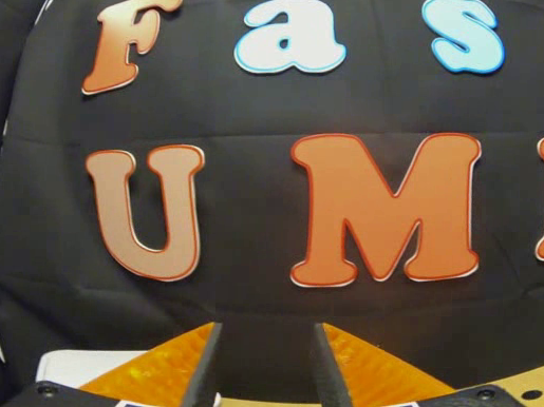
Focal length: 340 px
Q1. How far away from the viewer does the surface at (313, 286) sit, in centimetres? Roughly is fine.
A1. 66cm from the camera.

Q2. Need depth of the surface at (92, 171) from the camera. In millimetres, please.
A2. It's roughly 739mm from the lens.

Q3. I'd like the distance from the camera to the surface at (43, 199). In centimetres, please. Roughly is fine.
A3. 74cm or so.

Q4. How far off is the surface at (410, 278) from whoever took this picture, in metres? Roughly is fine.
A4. 0.63m or so.

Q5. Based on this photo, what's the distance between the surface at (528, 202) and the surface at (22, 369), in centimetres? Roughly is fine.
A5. Roughly 141cm in a straight line.

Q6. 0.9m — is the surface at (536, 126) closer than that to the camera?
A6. yes

